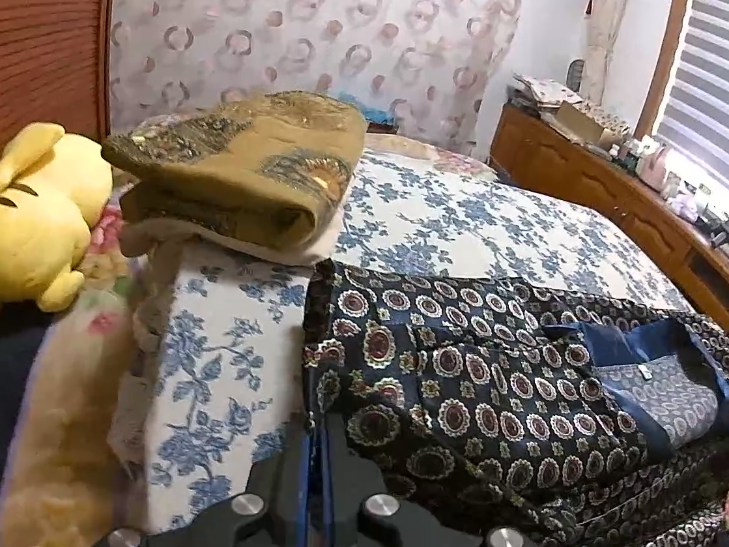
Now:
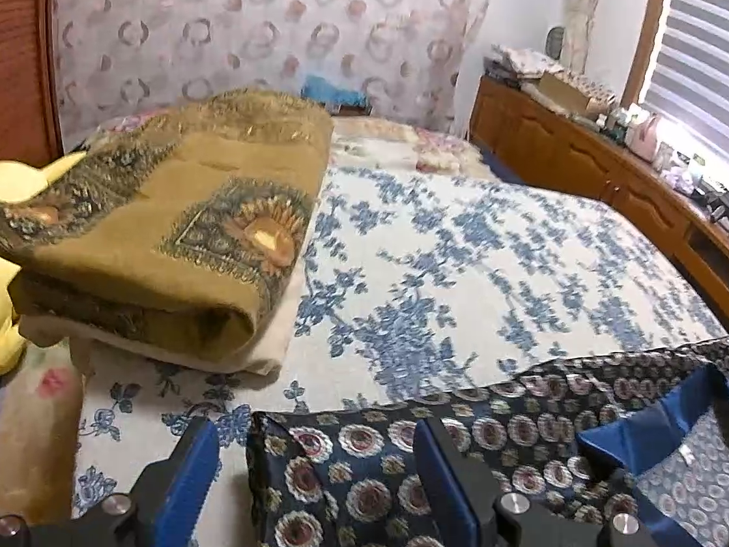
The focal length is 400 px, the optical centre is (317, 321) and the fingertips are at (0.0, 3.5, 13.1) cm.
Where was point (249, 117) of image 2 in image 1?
[304, 110]
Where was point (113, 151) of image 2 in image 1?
[206, 119]
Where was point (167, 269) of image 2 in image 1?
[260, 181]
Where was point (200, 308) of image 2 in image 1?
[280, 207]
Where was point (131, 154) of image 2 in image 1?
[221, 122]
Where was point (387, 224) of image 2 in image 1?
[405, 199]
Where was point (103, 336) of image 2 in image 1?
[202, 230]
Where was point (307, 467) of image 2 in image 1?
[354, 297]
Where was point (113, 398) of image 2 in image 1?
[203, 273]
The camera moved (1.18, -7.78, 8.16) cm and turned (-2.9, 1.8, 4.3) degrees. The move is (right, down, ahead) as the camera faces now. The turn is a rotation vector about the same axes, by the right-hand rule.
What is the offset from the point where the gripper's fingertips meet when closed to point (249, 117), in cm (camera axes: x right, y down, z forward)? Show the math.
Match in image 1: (304, 110)
Lens distortion: too large to triangulate
Depth by eye ≈ 29.5 cm
Right of the camera ≈ -5.6 cm
Down from the camera ≈ -16.8 cm
From the fingertips = (right, down, depth) - fingertips = (-5.6, -16.8, 29.5) - (0.0, 3.5, 13.1) = (-5.6, -20.3, 16.4) cm
Between the fingers? no
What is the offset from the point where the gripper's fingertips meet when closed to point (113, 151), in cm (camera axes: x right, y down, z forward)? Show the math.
Match in image 1: (206, 119)
Lens distortion: too large to triangulate
Depth by eye ≈ 23.0 cm
Right of the camera ≈ -13.9 cm
Down from the camera ≈ -11.6 cm
From the fingertips = (right, down, depth) - fingertips = (-13.9, -11.6, 23.0) - (0.0, 3.5, 13.1) = (-13.9, -15.1, 9.9) cm
Between the fingers? no
